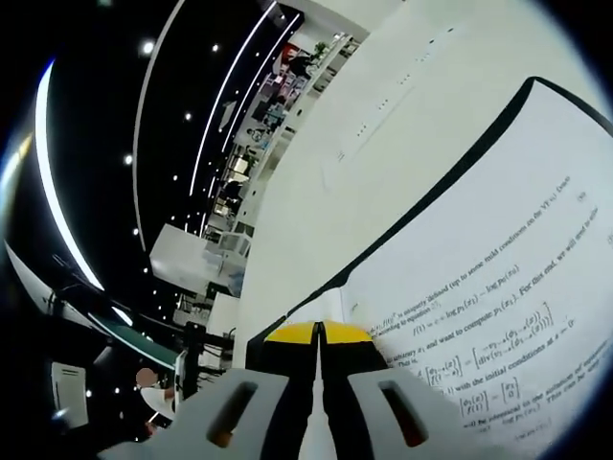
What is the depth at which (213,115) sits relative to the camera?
13.007ft

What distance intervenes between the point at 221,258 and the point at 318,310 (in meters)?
3.578

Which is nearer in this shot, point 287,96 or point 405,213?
point 405,213

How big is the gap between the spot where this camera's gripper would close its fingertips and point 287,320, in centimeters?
8.6

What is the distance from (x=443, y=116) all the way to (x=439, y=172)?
0.051 meters

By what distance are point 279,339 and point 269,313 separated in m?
0.203

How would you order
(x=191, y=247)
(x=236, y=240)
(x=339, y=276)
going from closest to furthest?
1. (x=339, y=276)
2. (x=236, y=240)
3. (x=191, y=247)

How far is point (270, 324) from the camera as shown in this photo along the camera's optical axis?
0.253 metres

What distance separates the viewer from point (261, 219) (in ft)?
2.194

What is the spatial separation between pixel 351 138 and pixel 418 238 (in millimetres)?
187

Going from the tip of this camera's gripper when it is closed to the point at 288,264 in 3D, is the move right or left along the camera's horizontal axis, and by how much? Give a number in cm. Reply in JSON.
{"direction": "left", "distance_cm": 3.9}

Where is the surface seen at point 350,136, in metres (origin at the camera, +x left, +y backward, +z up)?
(-0.046, -0.240, 0.128)

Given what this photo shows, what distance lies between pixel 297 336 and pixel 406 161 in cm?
13.3

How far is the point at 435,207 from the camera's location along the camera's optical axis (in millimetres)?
85

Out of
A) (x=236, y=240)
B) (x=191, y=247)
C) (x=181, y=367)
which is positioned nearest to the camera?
(x=181, y=367)

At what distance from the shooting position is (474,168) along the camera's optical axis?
2.65 inches

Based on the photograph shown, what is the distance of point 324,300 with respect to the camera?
144 millimetres

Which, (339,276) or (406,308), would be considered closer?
(406,308)

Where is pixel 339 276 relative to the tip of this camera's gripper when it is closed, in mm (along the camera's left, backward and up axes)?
(-15, -29, 29)

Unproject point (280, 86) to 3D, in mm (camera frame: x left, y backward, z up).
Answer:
(807, -3732, 3428)

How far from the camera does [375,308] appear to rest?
0.315ft

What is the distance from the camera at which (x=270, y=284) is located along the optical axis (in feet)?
1.033

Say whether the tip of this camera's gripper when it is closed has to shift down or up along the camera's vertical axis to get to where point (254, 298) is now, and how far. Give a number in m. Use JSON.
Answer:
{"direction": "down", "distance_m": 0.069}

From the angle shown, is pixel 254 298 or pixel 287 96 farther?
pixel 287 96

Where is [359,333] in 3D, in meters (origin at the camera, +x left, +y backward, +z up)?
(-0.023, -0.092, -0.050)

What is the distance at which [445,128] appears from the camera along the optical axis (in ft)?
0.325

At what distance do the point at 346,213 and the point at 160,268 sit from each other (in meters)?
5.011
